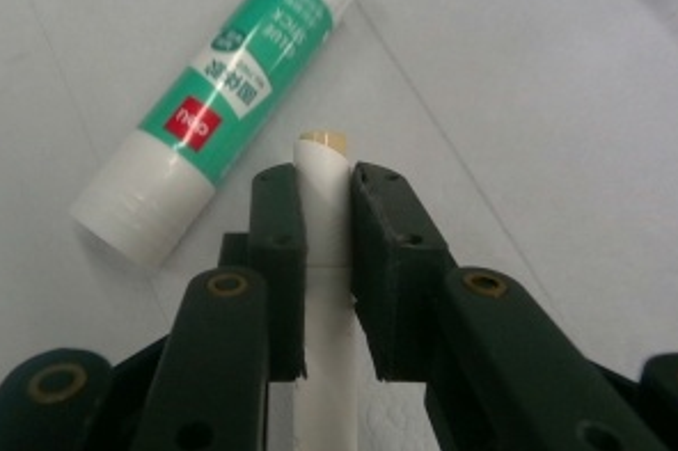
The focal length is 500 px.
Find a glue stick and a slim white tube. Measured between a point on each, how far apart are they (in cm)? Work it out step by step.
Glue stick: at (225, 95), depth ≈ 12.0 cm
Slim white tube: at (324, 163), depth ≈ 9.3 cm
Gap across the image ≈ 2.7 cm
Depth gap = 12.0 − 9.3 = 2.7 cm
Distance = √(gap across the image² + depth gap²) = √(2.7² + 2.7²) = 3.8 cm
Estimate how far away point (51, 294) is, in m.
0.130
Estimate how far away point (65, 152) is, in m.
0.142
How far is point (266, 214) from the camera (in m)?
0.085
